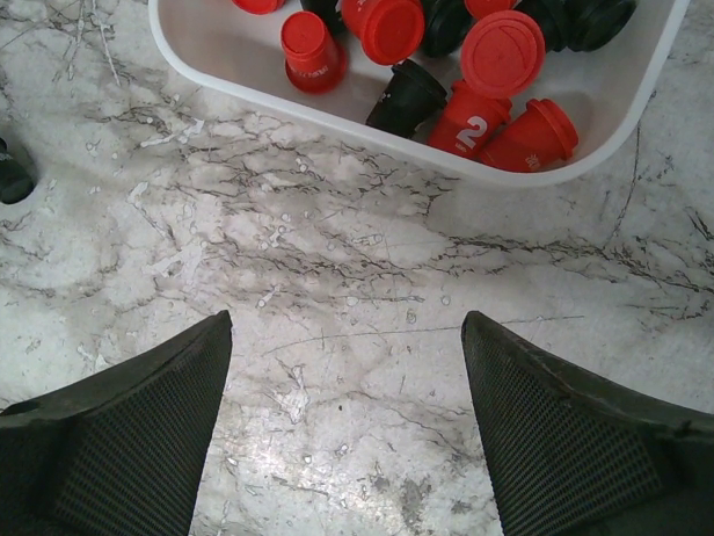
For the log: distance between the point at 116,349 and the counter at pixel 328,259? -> Roughly 0.155m in a straight line.
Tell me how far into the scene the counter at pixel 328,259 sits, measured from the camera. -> That's 0.276m.
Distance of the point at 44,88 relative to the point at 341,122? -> Estimated: 0.245m.
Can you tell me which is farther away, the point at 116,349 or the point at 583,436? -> The point at 116,349 is further.
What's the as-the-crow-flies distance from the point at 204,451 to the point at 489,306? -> I'd say 0.183m.
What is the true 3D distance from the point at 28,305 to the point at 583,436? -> roughly 0.355m
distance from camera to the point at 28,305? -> Close to 0.310m.
